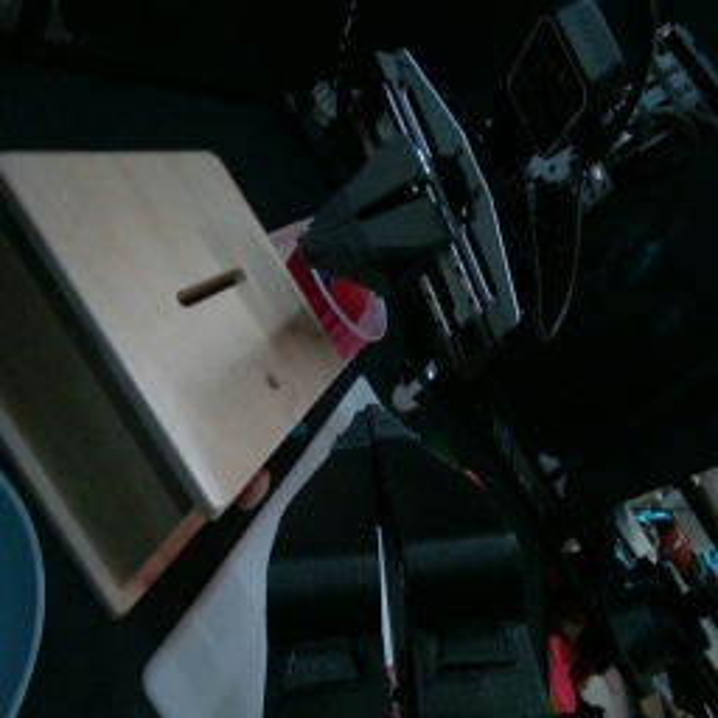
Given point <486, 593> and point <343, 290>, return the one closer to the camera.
point <486, 593>
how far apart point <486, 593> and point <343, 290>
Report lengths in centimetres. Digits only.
32.5
